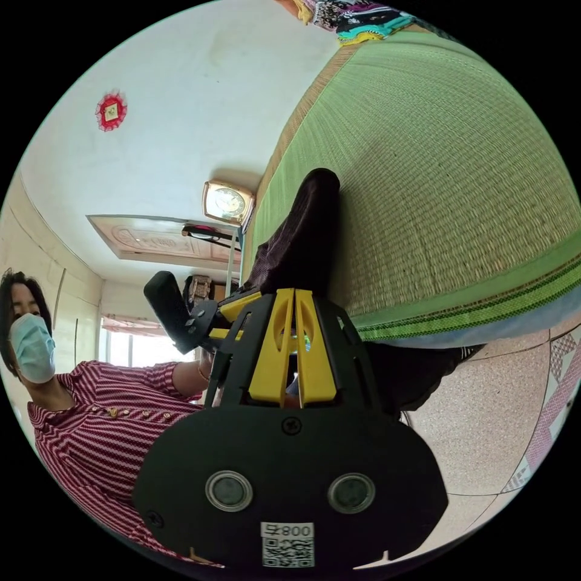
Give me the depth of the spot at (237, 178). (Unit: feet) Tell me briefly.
Depth: 3.8 feet.
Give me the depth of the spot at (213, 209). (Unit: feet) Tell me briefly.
Depth: 4.6 feet.
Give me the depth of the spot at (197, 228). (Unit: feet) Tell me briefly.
Depth: 5.4 feet.
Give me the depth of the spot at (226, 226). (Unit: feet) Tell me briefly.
Depth: 5.5 feet.
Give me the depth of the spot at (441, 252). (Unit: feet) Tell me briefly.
Depth: 0.4 feet.
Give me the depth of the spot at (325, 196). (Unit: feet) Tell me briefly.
Depth: 0.9 feet.
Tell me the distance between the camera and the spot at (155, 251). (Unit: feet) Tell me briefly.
Roughly 7.3 feet.
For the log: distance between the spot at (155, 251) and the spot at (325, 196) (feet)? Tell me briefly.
About 10.1 feet.
